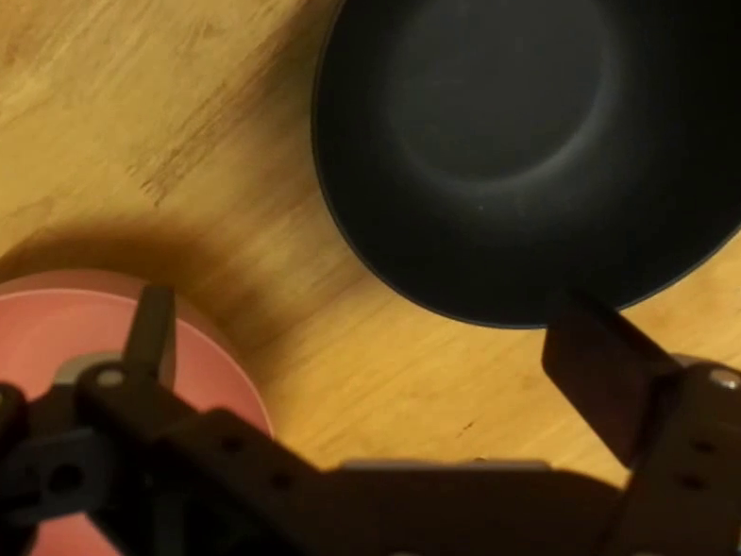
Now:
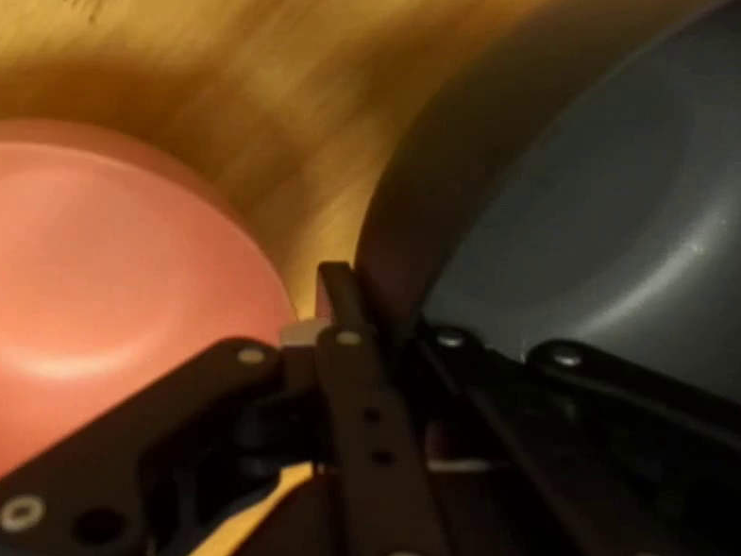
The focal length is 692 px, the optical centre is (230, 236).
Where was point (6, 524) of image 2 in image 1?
on the gripper
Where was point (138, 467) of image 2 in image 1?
on the gripper
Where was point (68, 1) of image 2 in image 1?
[142, 190]
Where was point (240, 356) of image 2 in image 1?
on the gripper
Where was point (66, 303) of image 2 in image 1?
hidden
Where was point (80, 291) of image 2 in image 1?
hidden
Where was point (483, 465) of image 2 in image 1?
on the gripper
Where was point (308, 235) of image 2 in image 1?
[293, 381]
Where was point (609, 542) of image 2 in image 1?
on the gripper
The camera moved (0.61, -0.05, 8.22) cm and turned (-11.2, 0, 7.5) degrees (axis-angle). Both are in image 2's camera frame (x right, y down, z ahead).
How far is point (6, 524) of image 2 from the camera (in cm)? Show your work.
In image 1: it moves with the camera, so can't triangulate
Depth ≈ 8.3 cm
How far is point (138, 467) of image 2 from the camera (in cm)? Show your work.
In image 1: it moves with the camera, so can't triangulate
Depth ≈ 9.3 cm
